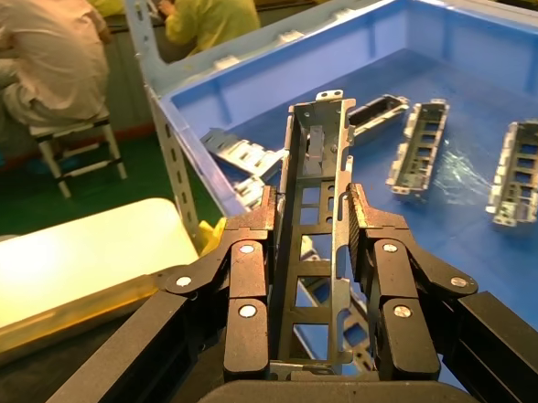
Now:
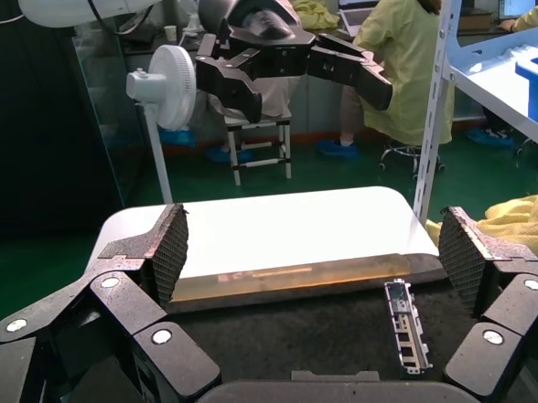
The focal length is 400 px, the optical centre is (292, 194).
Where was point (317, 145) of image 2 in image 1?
[153, 137]
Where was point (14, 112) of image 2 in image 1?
out of view
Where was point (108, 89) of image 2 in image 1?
out of view
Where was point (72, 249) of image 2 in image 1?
out of view
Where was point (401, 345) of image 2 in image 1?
hidden
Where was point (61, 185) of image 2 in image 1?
out of view
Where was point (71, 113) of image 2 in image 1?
out of view
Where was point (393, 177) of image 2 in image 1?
hidden
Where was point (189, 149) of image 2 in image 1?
out of view
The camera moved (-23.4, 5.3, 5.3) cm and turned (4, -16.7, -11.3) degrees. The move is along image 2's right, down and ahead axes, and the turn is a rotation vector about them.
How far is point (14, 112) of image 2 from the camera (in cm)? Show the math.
Match in image 1: out of view, so can't triangulate
Estimated depth ≈ 159.3 cm
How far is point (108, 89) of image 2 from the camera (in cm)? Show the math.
Match in image 1: out of view, so can't triangulate
Estimated depth ≈ 196.9 cm
